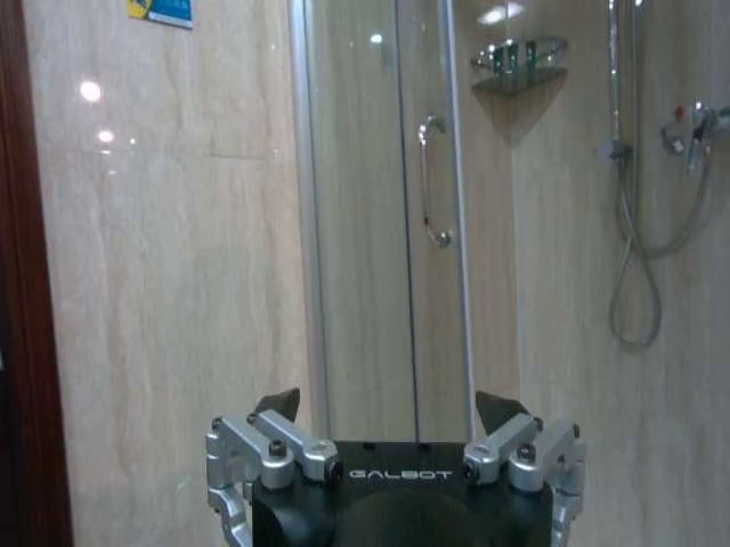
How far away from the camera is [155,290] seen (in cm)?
77.4

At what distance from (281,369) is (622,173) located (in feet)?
3.46

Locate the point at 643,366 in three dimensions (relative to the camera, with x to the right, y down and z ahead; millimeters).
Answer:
(791, 196, 1065)

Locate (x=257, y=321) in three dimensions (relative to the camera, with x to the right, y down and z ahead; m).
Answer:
(-0.268, 0.082, 0.884)

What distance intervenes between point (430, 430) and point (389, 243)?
0.26m

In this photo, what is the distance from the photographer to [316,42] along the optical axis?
0.93 metres

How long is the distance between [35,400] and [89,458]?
124 millimetres

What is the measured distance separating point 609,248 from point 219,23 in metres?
1.17

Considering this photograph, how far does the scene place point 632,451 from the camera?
109.1 cm

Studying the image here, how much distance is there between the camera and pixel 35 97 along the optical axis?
0.67 m

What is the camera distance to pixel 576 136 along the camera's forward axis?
1.20 metres

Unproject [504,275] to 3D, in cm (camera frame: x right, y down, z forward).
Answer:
(49.6, -0.3, 136.8)

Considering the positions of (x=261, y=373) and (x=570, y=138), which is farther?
(x=570, y=138)

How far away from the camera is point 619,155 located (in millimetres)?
1076

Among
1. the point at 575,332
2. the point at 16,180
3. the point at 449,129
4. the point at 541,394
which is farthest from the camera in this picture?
the point at 541,394

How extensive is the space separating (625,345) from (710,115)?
49.6 cm

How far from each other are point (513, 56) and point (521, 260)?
53.3 cm

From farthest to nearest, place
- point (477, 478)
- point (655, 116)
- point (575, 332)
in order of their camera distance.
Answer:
point (575, 332) > point (655, 116) > point (477, 478)

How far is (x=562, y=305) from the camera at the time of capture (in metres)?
1.25

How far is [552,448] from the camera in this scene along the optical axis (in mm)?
132

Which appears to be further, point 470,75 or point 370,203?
point 470,75

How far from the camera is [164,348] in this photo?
78.2 centimetres

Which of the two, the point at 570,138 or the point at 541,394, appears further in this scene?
the point at 541,394
